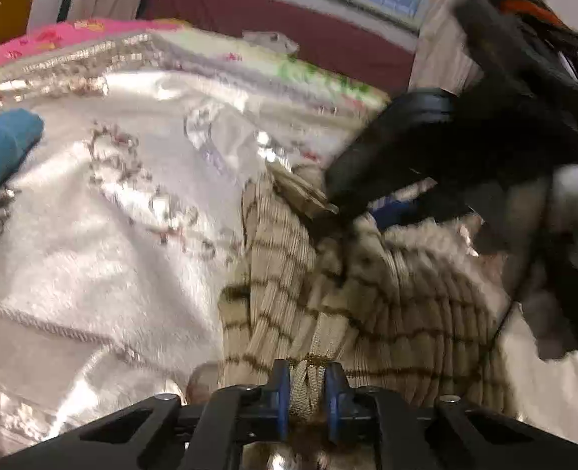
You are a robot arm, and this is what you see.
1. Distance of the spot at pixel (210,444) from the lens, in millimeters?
68 mm
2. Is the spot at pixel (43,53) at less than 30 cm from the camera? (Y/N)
N
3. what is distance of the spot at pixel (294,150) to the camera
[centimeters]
46.0 cm
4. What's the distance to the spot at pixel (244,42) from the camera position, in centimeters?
123.4 cm
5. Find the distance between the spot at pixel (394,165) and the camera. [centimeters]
16.1 cm
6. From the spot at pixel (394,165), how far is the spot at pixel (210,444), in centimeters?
13.5 cm
